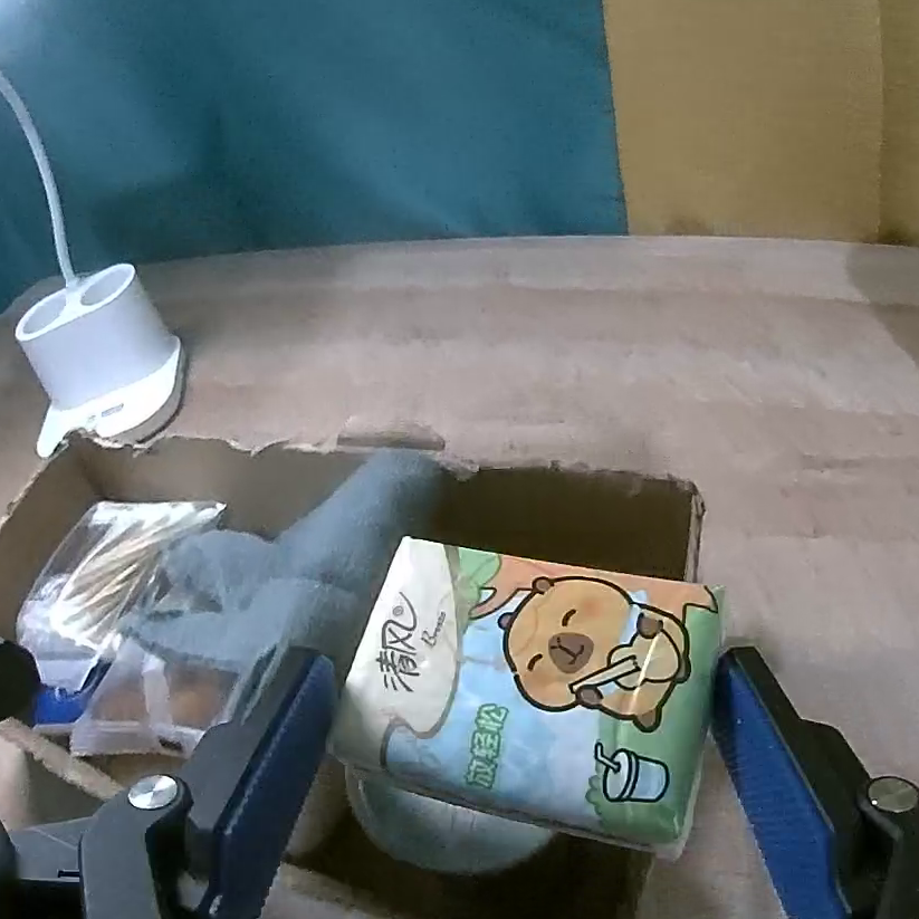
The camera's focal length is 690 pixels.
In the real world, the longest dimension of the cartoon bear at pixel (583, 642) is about 3.2 cm.
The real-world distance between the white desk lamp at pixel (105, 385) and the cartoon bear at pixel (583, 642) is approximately 37.8 cm.
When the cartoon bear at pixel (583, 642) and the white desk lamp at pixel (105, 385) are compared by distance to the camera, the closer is the cartoon bear.
